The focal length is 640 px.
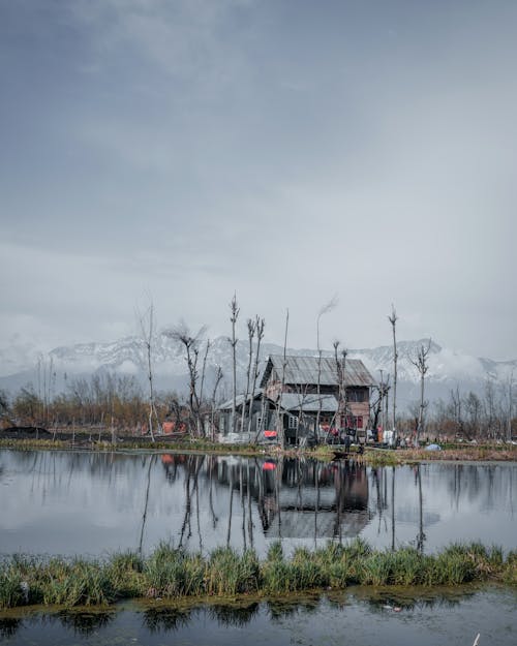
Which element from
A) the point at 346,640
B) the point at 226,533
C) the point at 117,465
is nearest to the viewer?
the point at 346,640

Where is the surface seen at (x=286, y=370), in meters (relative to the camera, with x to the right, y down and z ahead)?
(3.35, 5.60, 74.94)

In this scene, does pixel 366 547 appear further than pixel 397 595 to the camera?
Yes

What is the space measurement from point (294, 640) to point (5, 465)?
31.1 m

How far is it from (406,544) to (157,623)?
9.06m

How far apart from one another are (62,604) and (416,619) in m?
6.09

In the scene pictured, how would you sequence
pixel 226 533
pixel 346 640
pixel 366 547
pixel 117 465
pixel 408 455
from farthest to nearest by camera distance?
pixel 408 455 > pixel 117 465 > pixel 226 533 > pixel 366 547 > pixel 346 640

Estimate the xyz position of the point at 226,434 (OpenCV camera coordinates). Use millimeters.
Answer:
(-3206, 11354, 64750)

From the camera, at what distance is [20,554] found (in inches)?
569

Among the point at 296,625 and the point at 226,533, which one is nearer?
the point at 296,625

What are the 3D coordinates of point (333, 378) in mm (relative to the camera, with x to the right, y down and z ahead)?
(8726, 6499, 74125)

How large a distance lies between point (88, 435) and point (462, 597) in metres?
56.8

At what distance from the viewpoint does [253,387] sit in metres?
61.9

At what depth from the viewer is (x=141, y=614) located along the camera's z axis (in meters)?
10.7

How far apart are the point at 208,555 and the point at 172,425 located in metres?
65.3

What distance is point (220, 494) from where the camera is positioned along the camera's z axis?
26328mm

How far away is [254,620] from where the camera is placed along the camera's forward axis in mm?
10719

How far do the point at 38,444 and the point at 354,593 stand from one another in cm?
4328

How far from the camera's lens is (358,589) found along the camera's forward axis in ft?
41.5

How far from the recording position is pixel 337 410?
60.9 meters

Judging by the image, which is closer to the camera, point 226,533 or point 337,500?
point 226,533

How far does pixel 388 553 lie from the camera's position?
1369cm

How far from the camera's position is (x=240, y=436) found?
61.8 meters
